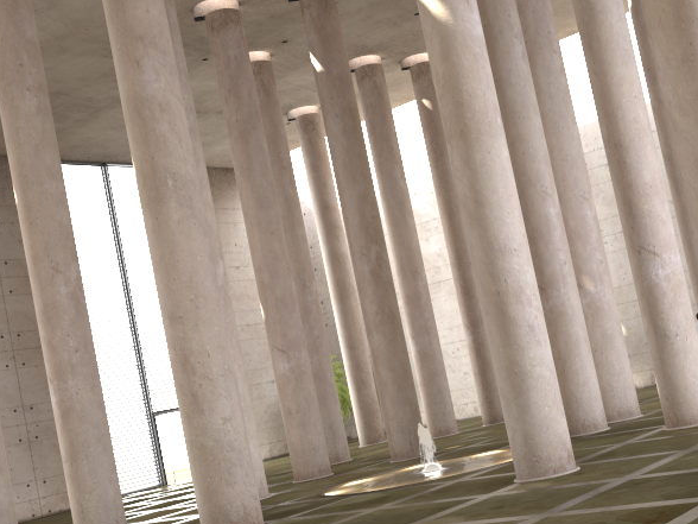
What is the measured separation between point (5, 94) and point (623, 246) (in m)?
19.5

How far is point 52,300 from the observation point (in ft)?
56.5

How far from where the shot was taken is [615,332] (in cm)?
2037

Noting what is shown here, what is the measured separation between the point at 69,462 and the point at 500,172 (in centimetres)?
837

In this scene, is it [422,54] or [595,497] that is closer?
[595,497]

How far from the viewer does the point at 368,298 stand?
22341mm

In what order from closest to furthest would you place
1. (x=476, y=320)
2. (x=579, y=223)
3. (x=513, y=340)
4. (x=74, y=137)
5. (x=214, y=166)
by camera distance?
1. (x=513, y=340)
2. (x=579, y=223)
3. (x=476, y=320)
4. (x=74, y=137)
5. (x=214, y=166)

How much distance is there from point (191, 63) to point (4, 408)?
11029mm

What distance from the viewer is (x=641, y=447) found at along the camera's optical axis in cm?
1451

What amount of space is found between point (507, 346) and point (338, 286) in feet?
61.4

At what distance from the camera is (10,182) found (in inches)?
1253

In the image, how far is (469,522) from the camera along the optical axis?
10.8 meters

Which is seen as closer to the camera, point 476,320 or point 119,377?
point 476,320

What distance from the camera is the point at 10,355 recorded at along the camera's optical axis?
100.0 ft

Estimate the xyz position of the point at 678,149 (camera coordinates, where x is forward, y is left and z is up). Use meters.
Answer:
(10.59, -3.37, 1.16)

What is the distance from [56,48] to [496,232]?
14.4m

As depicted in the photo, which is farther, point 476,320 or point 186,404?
point 476,320

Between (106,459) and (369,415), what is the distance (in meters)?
15.2

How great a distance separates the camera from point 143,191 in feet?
46.1

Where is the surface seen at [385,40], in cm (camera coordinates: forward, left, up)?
(2798, -97, 581)

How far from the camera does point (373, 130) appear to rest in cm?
2882

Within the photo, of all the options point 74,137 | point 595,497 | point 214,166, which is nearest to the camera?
point 595,497

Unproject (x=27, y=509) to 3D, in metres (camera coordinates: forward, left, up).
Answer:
(29.72, 8.87, -6.85)
